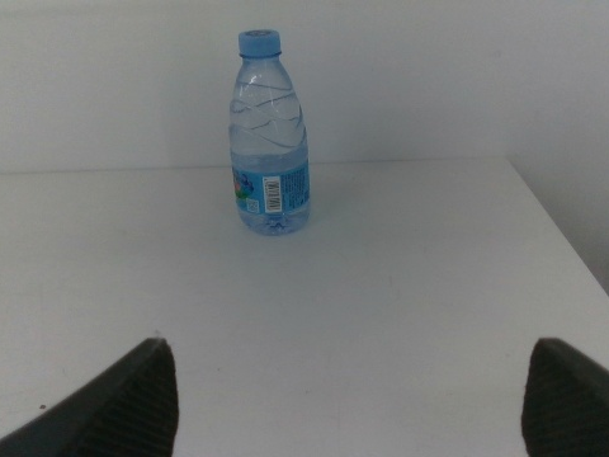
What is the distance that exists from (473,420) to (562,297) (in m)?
0.143

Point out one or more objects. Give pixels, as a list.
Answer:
- upright water bottle (268, 140)

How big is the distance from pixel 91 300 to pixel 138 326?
5.5cm

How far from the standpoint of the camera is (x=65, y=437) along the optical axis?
0.261ft

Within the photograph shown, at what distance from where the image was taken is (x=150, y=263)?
47.2 cm

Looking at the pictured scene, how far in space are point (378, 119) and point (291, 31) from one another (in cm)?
13.0

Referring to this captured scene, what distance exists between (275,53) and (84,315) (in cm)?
24.2

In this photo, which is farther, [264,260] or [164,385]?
[264,260]

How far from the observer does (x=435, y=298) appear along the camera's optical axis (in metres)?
0.415

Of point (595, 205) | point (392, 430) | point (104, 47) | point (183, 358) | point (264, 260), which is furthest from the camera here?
point (595, 205)

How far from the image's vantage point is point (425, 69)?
588 mm

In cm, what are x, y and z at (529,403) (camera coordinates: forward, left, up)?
(11.5, -4.5, -3.5)

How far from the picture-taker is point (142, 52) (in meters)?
0.578

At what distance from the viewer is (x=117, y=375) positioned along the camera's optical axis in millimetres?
98

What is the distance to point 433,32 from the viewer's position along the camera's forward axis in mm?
569

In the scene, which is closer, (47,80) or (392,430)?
(392,430)

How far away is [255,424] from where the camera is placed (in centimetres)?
32.0

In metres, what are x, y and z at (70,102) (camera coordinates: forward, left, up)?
(0.603, 0.243, 0.131)
